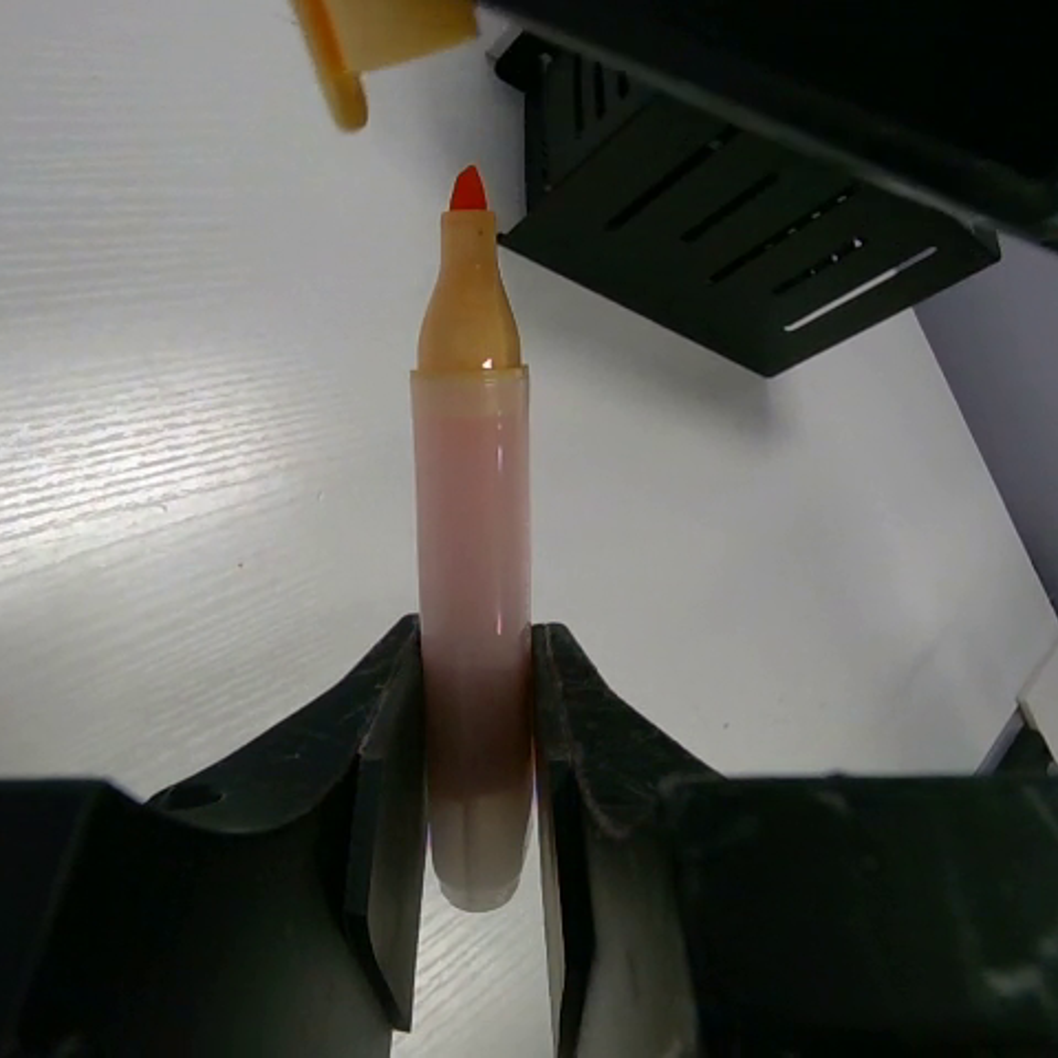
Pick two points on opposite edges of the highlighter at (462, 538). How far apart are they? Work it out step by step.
Real span ≈ 1.5 cm
Edge pixels: (417, 539), (527, 538)
Span in pixels = √((527 - 417)² + (539 - 538)²) = 110 px
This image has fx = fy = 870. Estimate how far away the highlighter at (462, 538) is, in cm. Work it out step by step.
Distance = focal length × real span / span in pixels = 870 × 1.5 / 110 = 11.9 cm
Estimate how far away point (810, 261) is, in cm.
38.0
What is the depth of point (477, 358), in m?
0.112
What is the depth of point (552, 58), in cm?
39.1
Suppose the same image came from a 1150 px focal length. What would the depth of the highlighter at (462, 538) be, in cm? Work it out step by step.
Distance = focal length × real span / span in pixels = 1150 × 1.5 / 110 = 15.7 cm
